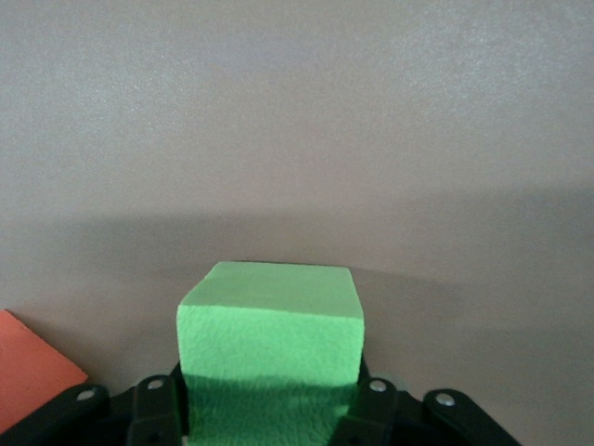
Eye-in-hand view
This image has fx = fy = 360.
Give an estimate of the distance between the spot at [464, 124] and the spot at [561, 217]. In inches, please.
2.2 in.
Range to the spot at [88, 396]? In inches, please.
4.1 in.
For the spot at [136, 316] and the spot at [561, 217], whose distance to the camera is larger?
The spot at [136, 316].
please estimate depth for the spot at [464, 124]
In inches, please.
5.7 in.
depth from camera for the spot at [342, 20]
In inches, please.
5.6 in.
What's the distance to the spot at [450, 21] from the camera position? In inches, please.
5.4 in.
Find the depth of the spot at [390, 48]. In inches, please.
5.6 in.
